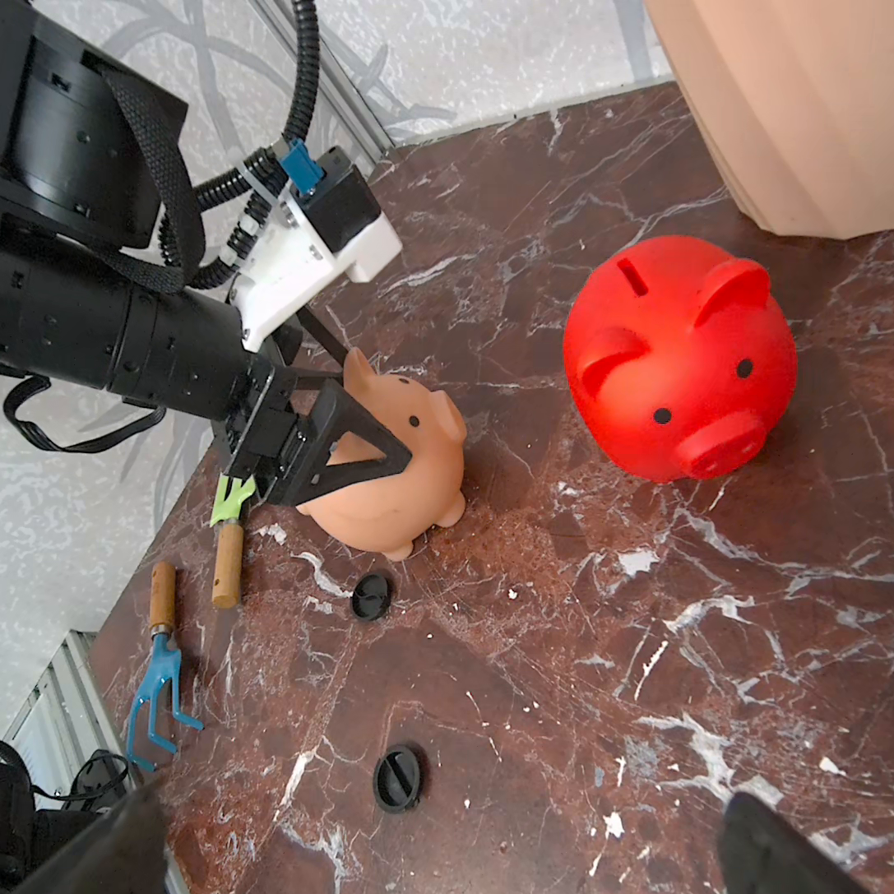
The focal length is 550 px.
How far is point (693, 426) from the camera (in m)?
0.25
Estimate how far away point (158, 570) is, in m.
0.59
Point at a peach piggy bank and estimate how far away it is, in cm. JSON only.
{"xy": [374, 516], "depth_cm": 35.4}
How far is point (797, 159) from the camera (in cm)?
27.6
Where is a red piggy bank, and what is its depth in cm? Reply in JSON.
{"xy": [681, 361], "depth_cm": 23.9}
